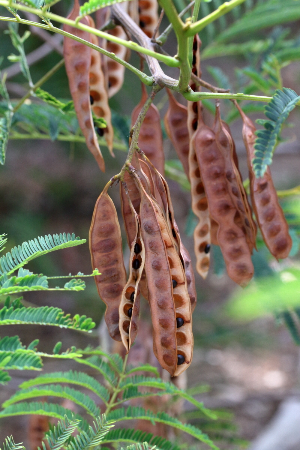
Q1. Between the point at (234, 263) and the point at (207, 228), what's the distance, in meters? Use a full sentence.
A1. Measured in 3D, the distance from the point at (234, 263) to the point at (207, 228) is 0.032 m.

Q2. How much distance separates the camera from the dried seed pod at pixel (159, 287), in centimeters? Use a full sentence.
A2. The range from the camera to the dried seed pod at pixel (159, 287) is 27.4 cm.

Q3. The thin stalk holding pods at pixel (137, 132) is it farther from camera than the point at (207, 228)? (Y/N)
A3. N

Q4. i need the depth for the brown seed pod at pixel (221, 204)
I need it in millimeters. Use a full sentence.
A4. The estimated depth of the brown seed pod at pixel (221, 204) from the camera is 313 mm.

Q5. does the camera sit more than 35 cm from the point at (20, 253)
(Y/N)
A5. N

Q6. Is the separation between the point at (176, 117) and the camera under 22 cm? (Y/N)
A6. N

